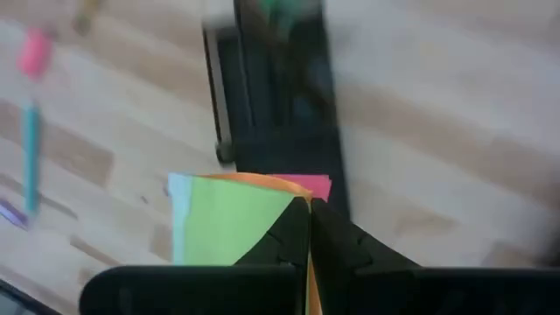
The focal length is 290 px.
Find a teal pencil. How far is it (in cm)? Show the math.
Location: (30, 117)
Edges: (30, 106), (30, 216)
Apparent size = 216 - 106 = 110 px
Physical size ≈ 13.7 cm
Distance from the camera = focal length × physical size / apparent size = 290 × 13.7 / 110 = 36.1 cm
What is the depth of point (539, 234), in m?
0.247
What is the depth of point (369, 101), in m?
0.261
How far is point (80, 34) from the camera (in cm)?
30.8
